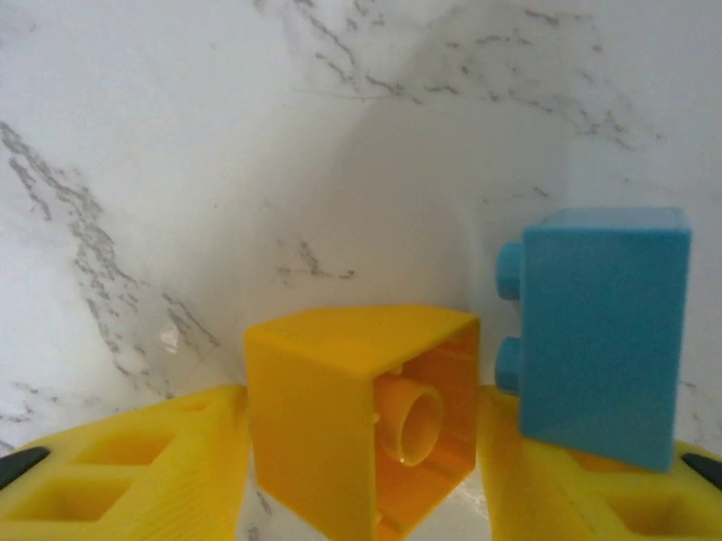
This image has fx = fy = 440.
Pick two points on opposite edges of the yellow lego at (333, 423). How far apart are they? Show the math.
Real size ~ 4.2 cm
Edge pixels: (252, 423), (475, 423)
Size in the image = 475 - 252 = 223 px
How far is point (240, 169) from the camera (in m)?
0.083
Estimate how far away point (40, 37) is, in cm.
7.9
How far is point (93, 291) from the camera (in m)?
0.088
